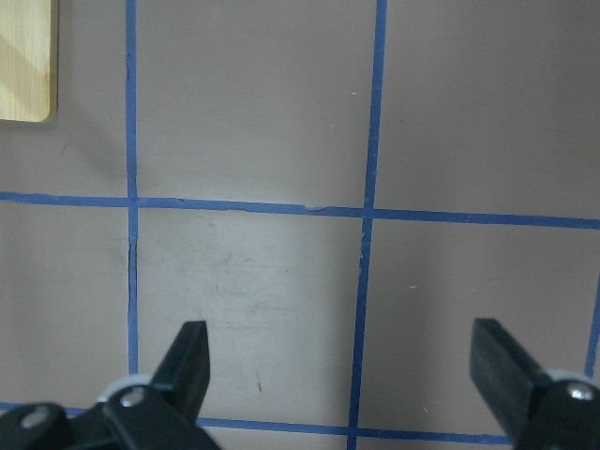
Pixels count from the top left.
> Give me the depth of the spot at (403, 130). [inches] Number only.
16.5
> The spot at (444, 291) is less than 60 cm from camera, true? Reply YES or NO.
YES
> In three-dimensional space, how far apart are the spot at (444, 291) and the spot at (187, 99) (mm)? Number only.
316
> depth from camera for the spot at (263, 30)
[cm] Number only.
41.2
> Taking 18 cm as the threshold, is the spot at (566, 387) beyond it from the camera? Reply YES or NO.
NO
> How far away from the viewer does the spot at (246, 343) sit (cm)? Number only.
45.6
